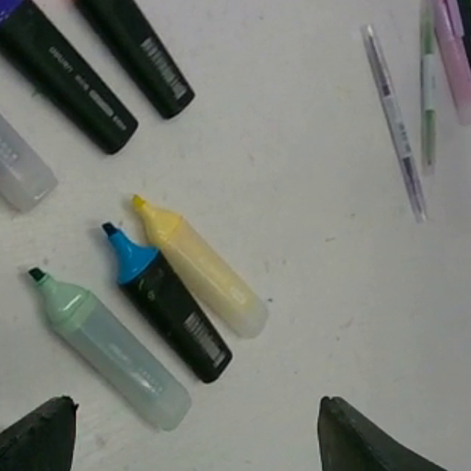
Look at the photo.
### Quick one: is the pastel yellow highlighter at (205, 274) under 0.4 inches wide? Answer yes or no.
No.

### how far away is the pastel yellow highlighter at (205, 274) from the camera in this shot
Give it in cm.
31.0 centimetres.

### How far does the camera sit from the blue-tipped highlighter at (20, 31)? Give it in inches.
9.8 inches.

